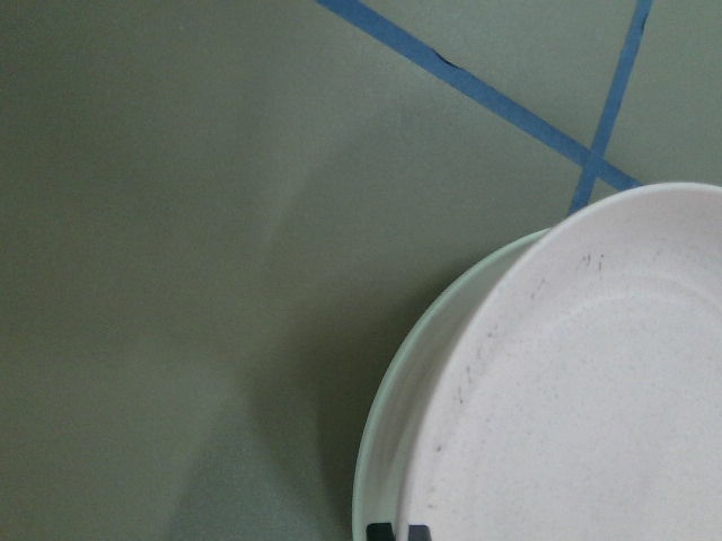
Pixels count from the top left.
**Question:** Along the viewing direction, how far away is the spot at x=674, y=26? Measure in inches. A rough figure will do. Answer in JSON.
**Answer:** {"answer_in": 11}

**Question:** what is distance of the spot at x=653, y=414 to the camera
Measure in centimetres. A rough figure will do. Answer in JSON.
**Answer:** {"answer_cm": 22}

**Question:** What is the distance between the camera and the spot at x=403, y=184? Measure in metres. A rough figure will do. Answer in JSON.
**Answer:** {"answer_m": 0.22}

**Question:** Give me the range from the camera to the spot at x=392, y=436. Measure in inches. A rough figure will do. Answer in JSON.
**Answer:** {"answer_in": 7}

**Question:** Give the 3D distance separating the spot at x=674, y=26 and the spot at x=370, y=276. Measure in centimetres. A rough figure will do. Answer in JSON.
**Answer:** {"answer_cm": 22}

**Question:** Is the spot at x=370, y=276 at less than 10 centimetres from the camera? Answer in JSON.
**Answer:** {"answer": false}

